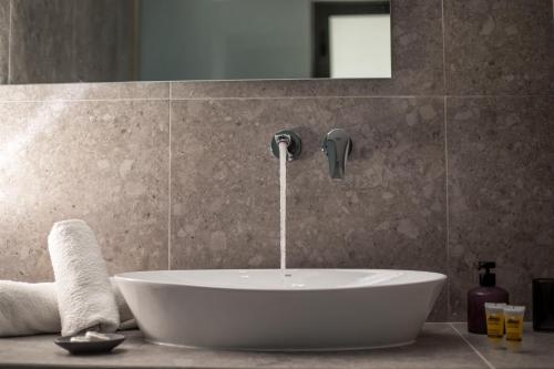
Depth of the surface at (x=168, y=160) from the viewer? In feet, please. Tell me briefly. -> Roughly 7.7 ft.
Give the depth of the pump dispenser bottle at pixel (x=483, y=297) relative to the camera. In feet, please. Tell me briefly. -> Its depth is about 6.9 ft.
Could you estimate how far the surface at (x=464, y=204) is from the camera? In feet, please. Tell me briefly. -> 7.5 ft from the camera.
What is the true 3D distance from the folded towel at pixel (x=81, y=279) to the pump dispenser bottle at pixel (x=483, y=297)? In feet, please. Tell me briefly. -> Around 2.7 ft, point to point.
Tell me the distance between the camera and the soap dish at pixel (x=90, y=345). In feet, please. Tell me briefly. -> Looks like 6.0 ft.
